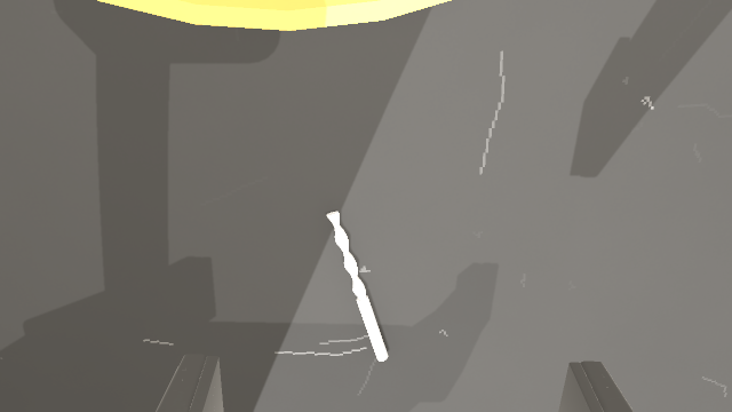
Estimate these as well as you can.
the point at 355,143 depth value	0.17 m
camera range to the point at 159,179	0.17 m
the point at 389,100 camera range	0.16 m
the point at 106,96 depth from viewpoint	0.16 m
